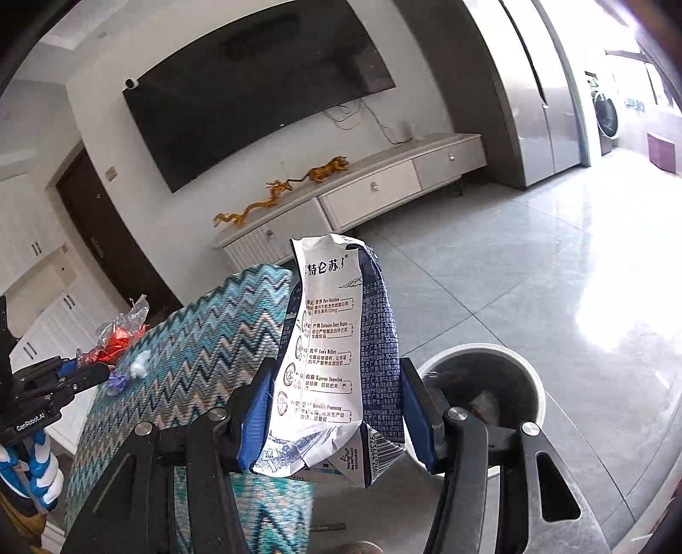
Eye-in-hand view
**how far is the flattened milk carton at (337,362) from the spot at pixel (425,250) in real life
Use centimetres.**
122.2

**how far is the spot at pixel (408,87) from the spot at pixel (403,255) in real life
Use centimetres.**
126.8

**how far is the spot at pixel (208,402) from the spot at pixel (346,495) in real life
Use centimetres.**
47.7

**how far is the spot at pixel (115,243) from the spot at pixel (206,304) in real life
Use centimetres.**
242.1

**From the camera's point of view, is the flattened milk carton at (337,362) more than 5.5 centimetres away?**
yep

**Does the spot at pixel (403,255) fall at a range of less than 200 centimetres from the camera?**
yep

